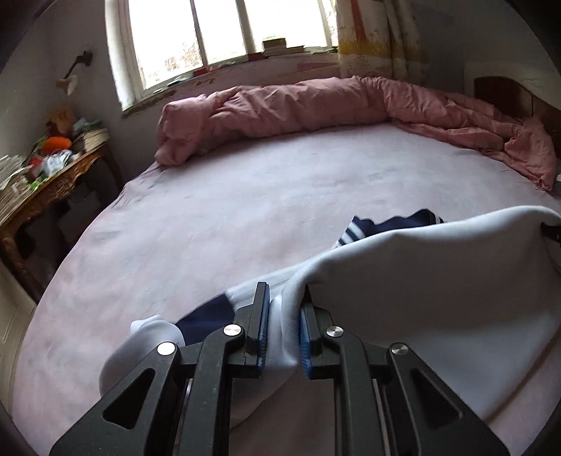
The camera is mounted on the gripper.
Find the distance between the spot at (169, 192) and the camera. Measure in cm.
Roughly 51.2cm from the viewpoint.
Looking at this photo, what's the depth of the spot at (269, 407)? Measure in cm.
I'd estimate 12.8cm.
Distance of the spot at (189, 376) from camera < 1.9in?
No.
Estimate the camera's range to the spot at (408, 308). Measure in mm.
133mm.
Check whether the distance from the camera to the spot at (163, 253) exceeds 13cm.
Yes.
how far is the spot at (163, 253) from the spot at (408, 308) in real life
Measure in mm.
Estimated: 337mm.
